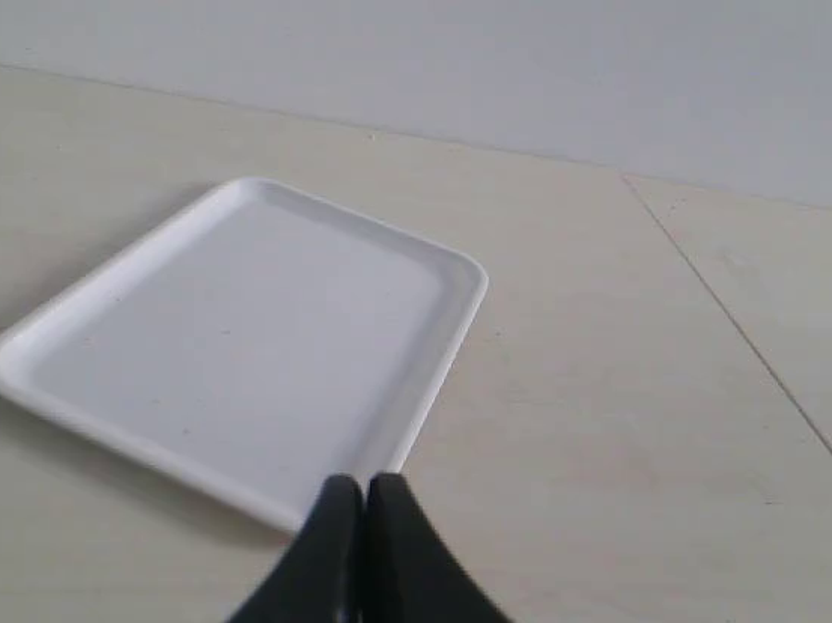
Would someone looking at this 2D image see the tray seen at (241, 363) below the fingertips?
no
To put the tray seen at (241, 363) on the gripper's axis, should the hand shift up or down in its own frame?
down
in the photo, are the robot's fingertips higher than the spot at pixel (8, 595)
yes
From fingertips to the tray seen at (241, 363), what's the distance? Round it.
11 in
